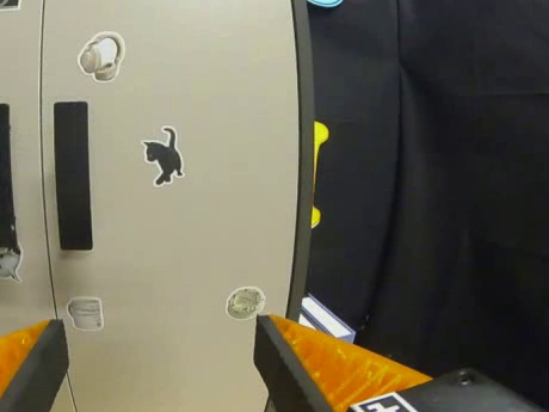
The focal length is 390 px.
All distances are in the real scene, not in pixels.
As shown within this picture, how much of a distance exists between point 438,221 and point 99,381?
0.908 meters

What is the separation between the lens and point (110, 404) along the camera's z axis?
15.91 inches

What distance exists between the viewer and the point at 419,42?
95.8 cm

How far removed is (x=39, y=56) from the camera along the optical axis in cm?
27.1

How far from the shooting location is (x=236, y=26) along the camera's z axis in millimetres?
328

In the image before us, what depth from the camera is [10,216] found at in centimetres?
26.8

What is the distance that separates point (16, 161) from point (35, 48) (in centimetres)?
12.4

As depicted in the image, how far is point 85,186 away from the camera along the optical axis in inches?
11.35

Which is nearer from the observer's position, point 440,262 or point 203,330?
point 203,330

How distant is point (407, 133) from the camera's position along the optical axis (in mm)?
1038

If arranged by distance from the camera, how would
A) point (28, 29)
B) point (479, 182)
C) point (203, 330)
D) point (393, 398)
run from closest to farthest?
point (393, 398) < point (28, 29) < point (203, 330) < point (479, 182)

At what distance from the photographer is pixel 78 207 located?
29.1 cm

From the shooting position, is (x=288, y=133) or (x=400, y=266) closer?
(x=288, y=133)

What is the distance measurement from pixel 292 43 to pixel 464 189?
2.514 ft

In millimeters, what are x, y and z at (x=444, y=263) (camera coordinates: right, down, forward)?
(480, 188, 983)

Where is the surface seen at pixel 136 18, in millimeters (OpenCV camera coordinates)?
(-118, -195, 294)

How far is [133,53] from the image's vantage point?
0.301 meters

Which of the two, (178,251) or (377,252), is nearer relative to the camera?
(178,251)

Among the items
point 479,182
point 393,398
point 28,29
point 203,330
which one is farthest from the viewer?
point 479,182

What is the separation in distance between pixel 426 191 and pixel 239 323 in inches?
30.67

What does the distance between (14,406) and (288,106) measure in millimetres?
347

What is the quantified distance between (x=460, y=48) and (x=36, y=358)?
43.07 inches

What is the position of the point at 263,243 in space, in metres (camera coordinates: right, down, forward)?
(-0.010, 0.043, 0.392)
